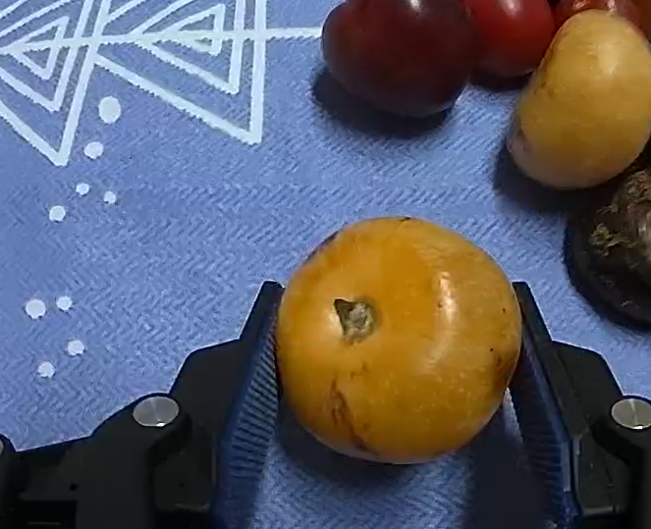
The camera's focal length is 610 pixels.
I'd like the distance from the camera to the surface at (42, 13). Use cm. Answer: 17.7
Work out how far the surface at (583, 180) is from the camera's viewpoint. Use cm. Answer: 13.5
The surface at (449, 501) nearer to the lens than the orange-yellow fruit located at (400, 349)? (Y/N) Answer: N
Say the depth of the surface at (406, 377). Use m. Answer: 0.093
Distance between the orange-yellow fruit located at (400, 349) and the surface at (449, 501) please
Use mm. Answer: 49
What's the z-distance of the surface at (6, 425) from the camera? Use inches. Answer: 4.9
